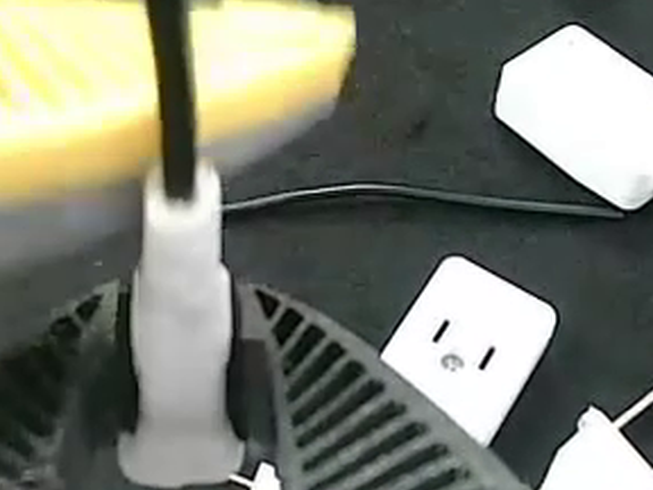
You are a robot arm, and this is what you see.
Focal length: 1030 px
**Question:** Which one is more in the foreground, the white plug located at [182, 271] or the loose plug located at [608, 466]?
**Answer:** the white plug

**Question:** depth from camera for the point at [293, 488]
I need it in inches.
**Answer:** 3.8 inches

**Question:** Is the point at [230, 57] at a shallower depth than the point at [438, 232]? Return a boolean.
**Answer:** true

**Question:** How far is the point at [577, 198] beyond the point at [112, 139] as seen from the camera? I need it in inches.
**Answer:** 7.7 inches

